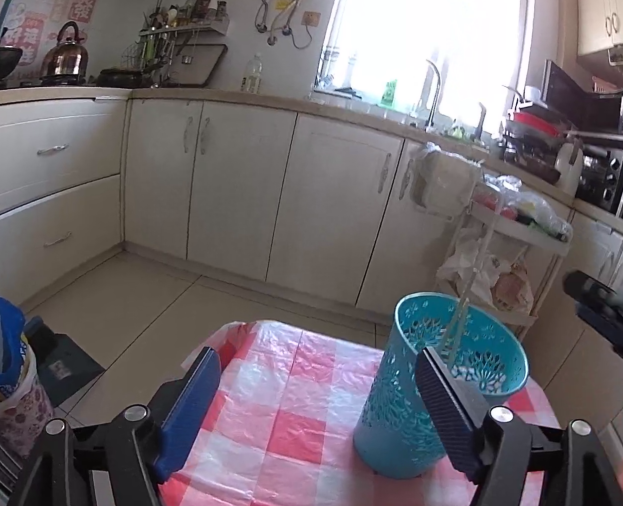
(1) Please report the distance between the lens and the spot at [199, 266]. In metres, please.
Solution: Around 1.274 metres.
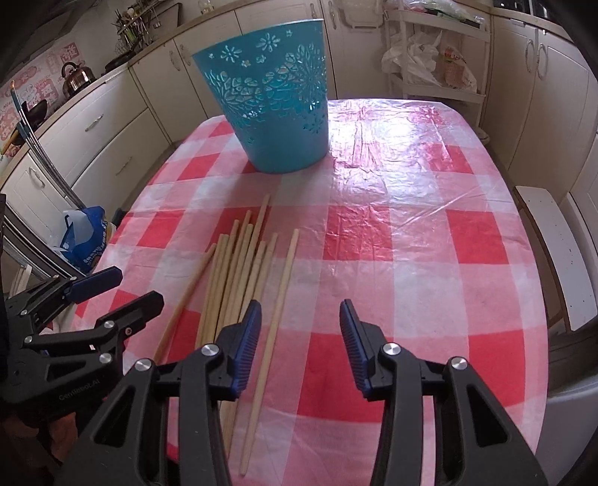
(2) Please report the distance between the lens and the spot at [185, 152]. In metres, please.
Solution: Around 0.335 metres.
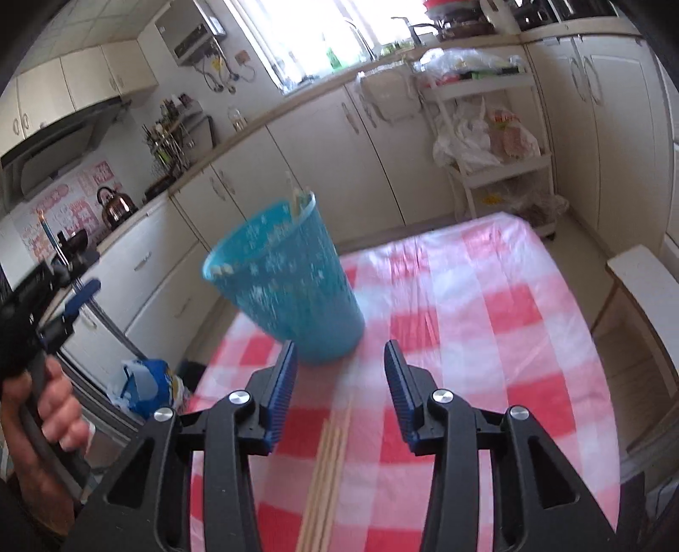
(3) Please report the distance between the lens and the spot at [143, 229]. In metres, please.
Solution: Around 1.042 metres.
